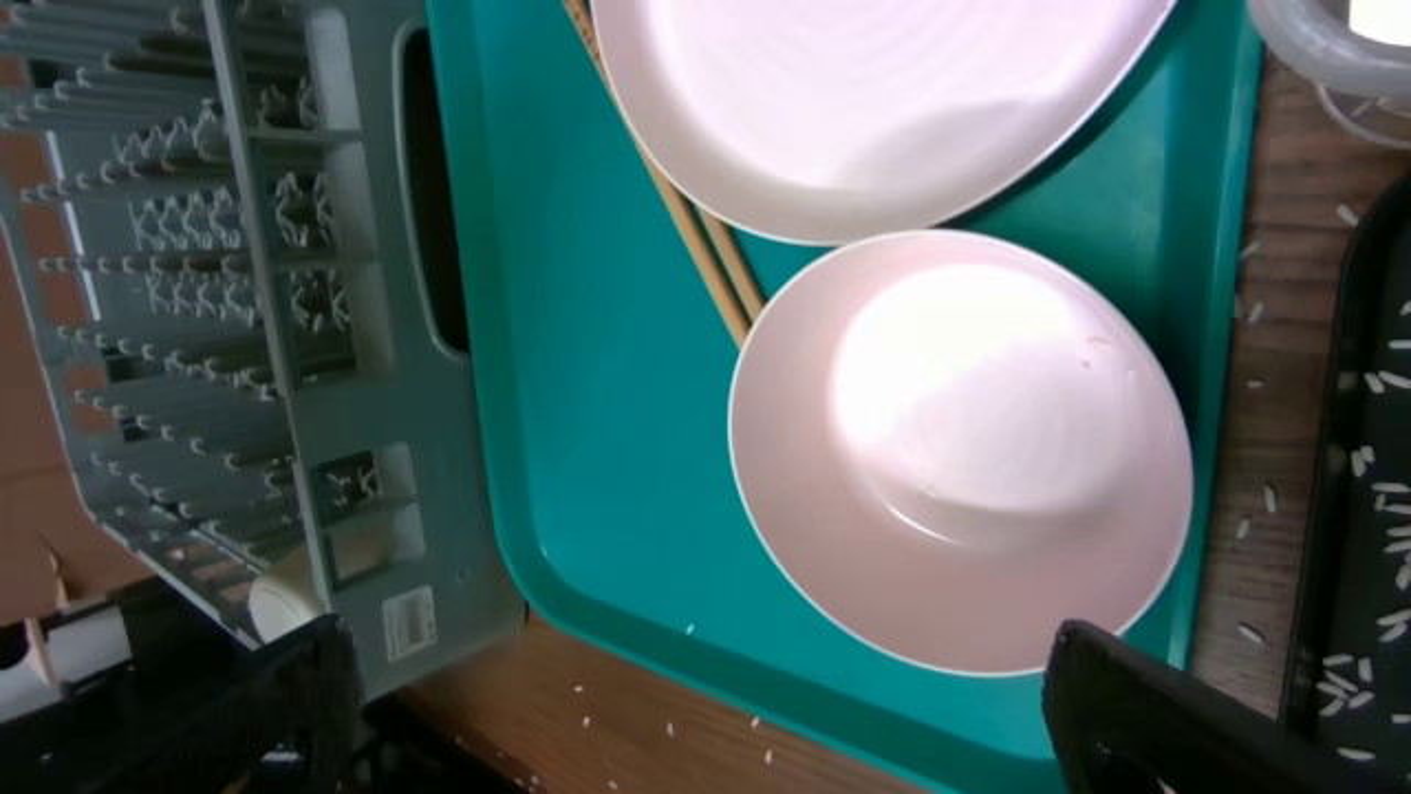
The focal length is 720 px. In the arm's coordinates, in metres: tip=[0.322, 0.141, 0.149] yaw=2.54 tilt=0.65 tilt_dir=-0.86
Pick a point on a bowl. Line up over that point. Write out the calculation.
Bowl: at (962, 444)
Where the gripper would land: (1003, 403)
Error right in the picture ≈ -0.011 m
Error up in the picture ≈ -0.015 m
Picture right, in the arm's axes = (cos(yaw), sin(yaw)) = (cos(2.54), sin(2.54)) = (-0.824, 0.566)
Picture up, in the arm's axes = (-sin(yaw), cos(yaw)) = (-0.566, -0.824)
Move = error right × picture right + error up × picture up = -0.011 × (-0.824, 0.566) + (-0.015) × (-0.566, -0.824) = (0.018, 0.006) m
Target = tip + move = (0.322, 0.141) + (0.018, 0.006) = (0.340, 0.147) m
Length of the move = √(0.018² + 0.006²) = 0.019 m
Lined up already (within 0.02 m)? 0.019 < 0.02, so yes
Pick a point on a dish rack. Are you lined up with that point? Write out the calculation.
Dish rack: at (237, 120)
Where the gripper would land: (1003, 403)
Error right in the picture ≈ -0.270 m
Error up in the picture ≈ 0.085 m
Picture right, in the arm's axes = (cos(yaw), sin(yaw)) = (cos(2.54), sin(2.54)) = (-0.824, 0.566)
Picture up, in the arm's axes = (-sin(yaw), cos(yaw)) = (-0.566, -0.824)
Move = error right × picture right + error up × picture up = -0.270 × (-0.824, 0.566) + 0.085 × (-0.566, -0.824) = (0.174, -0.223) m
Target = tip + move = (0.322, 0.141) + (0.174, -0.223) = (0.496, -0.082) m
Length of the move = √(0.174² + (-0.223)²) = 0.283 m
Lined up (within 0.02 m)? 0.283 ≥ 0.02, so no
